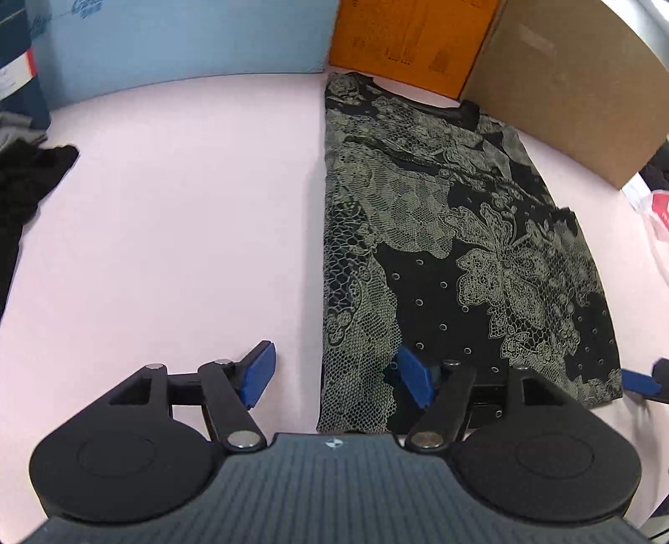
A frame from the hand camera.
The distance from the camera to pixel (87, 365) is 5.5 inches.
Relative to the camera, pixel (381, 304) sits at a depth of 7.4 inches.
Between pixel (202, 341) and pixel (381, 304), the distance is 4.3 inches.
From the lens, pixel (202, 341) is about 6.5 inches away.
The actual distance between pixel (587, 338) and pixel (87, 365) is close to 15.2 inches.
